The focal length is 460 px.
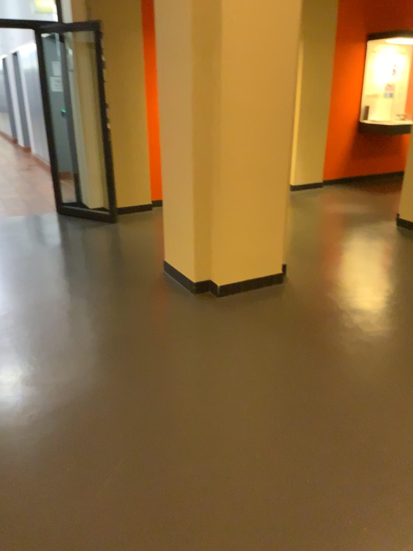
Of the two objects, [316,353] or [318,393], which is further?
[316,353]

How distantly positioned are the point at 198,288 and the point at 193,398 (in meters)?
1.27

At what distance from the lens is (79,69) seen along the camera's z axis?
468 centimetres

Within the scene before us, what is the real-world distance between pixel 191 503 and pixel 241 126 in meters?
2.19

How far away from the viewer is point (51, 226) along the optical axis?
4.98 m

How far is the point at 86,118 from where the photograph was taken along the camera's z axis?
4.78m

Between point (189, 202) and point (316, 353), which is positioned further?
point (189, 202)

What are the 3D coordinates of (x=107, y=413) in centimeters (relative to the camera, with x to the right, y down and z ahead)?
(-45, 66, 212)

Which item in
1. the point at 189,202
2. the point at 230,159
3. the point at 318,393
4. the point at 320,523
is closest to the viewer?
the point at 320,523

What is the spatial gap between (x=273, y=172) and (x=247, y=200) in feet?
0.88

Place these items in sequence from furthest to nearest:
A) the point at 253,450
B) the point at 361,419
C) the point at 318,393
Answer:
the point at 318,393 → the point at 361,419 → the point at 253,450

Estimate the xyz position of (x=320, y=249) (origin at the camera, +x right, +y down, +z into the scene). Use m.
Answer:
(1.07, -0.18, 4.27)

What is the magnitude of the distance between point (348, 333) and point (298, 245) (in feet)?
5.57

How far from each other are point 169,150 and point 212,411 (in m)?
1.88

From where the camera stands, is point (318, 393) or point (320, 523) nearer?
point (320, 523)

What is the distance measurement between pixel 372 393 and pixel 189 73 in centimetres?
214

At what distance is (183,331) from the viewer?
2.84 metres

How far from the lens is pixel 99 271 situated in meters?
3.78

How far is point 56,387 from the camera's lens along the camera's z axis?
2.31 m

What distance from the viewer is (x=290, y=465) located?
1.83m

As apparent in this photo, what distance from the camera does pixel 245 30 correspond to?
2750 mm

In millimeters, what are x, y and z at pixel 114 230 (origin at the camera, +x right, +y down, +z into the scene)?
(-974, -416, 4891)

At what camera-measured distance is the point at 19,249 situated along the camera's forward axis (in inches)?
168
